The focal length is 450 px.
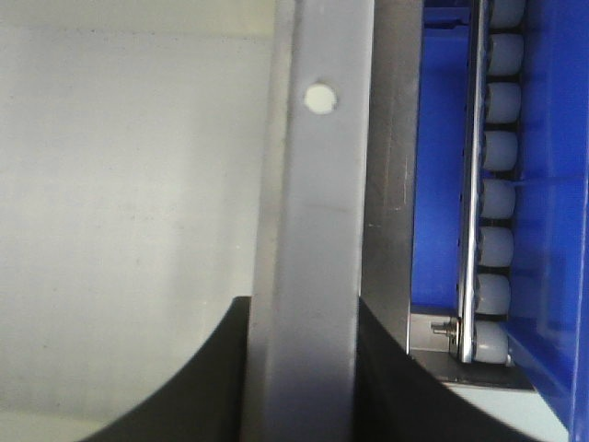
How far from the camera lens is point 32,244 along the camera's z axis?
0.291 metres

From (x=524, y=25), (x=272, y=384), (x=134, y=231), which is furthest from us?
(x=524, y=25)

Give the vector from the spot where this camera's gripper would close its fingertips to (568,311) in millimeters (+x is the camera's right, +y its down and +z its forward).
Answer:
(128, 20, 97)

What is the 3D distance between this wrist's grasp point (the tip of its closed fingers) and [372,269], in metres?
0.172

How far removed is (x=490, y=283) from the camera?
31.9 cm

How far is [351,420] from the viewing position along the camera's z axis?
6.5 cm

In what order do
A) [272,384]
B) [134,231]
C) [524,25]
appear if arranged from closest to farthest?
[272,384], [134,231], [524,25]

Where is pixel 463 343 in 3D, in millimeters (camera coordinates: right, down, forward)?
(116, 96, 323)

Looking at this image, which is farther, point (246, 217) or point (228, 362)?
point (246, 217)

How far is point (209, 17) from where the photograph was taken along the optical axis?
29.4 cm

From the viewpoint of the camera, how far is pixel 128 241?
0.278m

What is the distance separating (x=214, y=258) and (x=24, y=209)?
0.126 m

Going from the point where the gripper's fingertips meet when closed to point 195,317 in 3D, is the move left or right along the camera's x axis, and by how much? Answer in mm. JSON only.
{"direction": "left", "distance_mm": 61}

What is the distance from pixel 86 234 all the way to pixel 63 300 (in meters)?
0.042

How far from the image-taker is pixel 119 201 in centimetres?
28.6

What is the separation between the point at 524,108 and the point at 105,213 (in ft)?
0.951

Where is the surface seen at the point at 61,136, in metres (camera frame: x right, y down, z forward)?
(-0.148, -0.044, 0.288)

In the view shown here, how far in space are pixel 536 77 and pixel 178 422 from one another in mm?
316

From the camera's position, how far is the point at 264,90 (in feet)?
1.012

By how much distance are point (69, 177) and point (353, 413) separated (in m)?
0.278

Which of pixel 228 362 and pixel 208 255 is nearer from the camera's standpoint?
pixel 228 362

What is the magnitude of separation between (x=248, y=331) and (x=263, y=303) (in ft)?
0.045

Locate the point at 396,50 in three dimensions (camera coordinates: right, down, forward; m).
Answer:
(0.064, -0.101, 0.297)

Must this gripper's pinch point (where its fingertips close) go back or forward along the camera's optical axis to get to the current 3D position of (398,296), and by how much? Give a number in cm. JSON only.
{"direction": "forward", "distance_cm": 15.8}

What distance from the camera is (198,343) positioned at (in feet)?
0.911

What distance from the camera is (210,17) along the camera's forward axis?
295mm
